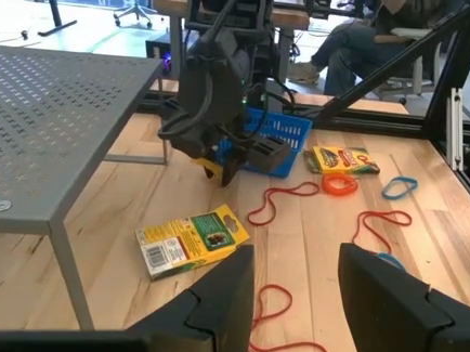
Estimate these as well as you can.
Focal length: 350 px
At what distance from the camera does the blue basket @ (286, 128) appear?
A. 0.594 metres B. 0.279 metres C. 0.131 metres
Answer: A
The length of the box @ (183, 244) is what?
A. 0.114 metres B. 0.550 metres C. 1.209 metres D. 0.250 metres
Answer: A
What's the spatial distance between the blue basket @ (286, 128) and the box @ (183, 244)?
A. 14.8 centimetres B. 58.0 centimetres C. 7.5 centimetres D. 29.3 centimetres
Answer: D
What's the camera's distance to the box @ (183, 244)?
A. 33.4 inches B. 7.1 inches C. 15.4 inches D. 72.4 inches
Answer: C
